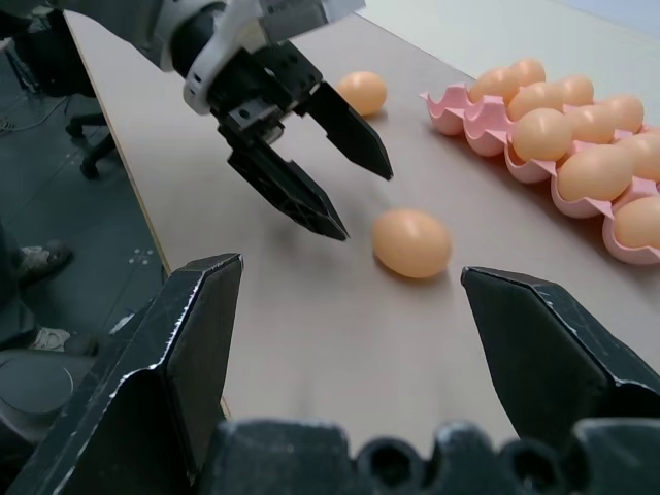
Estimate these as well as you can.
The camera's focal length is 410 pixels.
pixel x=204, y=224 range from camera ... 27.6 centimeters
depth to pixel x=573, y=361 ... 6.4 centimeters
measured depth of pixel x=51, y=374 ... 34.1 centimeters
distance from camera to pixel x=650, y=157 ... 28.0 centimeters
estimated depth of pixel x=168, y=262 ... 24.9 centimeters
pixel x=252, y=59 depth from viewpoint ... 22.5 centimeters
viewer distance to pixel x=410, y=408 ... 19.4 centimeters
